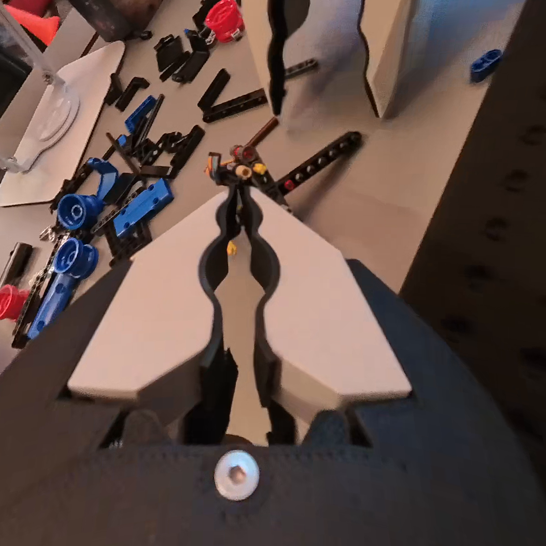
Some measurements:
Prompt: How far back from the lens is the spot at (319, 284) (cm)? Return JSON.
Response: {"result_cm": 9.0}

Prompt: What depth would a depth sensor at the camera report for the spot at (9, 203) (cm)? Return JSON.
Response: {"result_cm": 39.3}

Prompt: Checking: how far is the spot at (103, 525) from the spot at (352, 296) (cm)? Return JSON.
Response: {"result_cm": 6.2}

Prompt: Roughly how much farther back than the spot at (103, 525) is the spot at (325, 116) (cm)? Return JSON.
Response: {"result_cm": 17.7}

